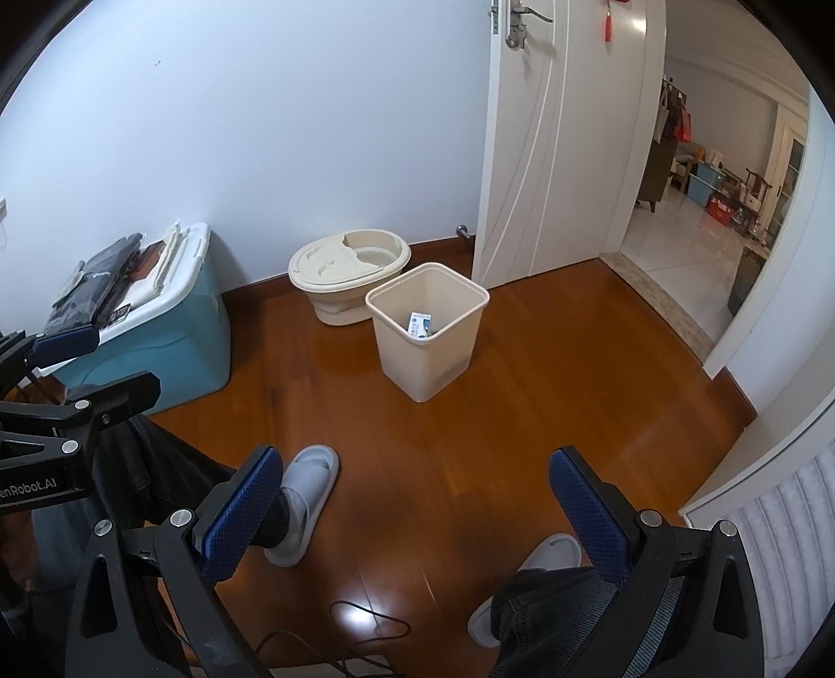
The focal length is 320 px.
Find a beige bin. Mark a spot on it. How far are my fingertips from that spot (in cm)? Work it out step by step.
Where the fingertips would meet: at (416, 447), depth ≈ 12.9 cm
Beige bin: at (421, 365), depth ≈ 70.3 cm
Forward = object depth - fingertip depth = 70.3 - 12.9 = 57.4 cm
Right of the fingertips ≈ 1.6 cm
Down from the fingertips ≈ -2.0 cm
Straight-line distance = sqrt(forward^2 + right^2 + down^2) = sqrt(57.4^2 + 1.6^2 + (-2.0)^2) = 57.5 cm
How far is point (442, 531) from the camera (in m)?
0.618
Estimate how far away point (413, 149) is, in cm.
92.3
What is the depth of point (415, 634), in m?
0.465
